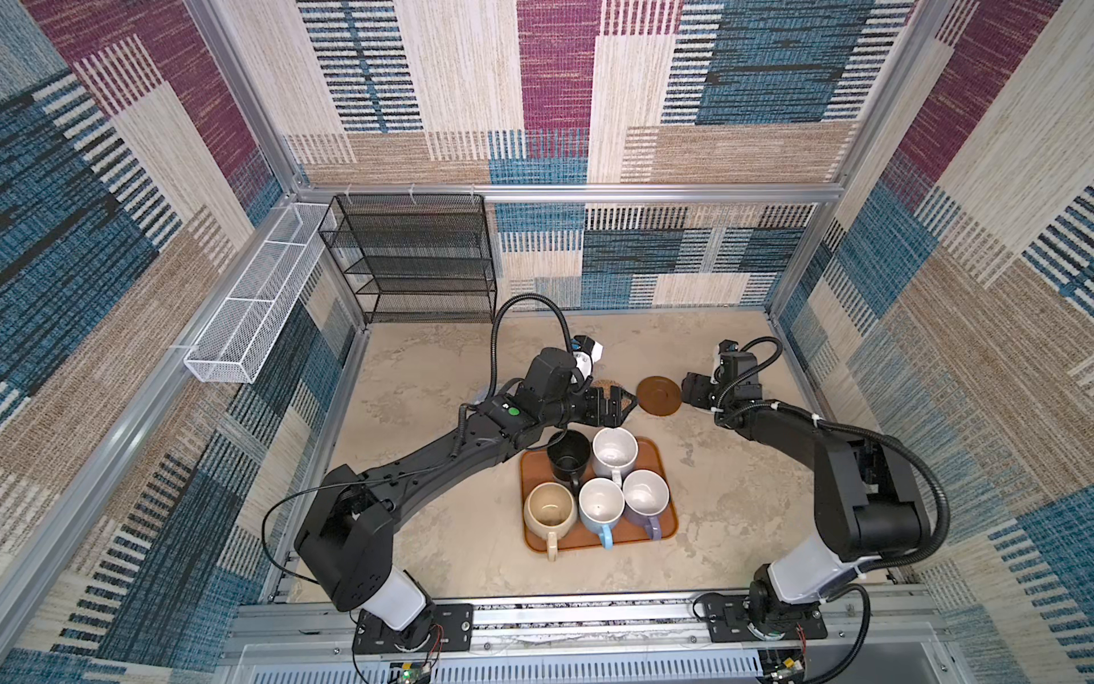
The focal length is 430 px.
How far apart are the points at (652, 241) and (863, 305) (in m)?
0.48
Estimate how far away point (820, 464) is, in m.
0.50
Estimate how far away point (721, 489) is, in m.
0.90
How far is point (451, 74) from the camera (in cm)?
78.3
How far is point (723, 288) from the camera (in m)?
1.22
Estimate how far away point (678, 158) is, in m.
0.92
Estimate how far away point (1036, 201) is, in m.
0.58
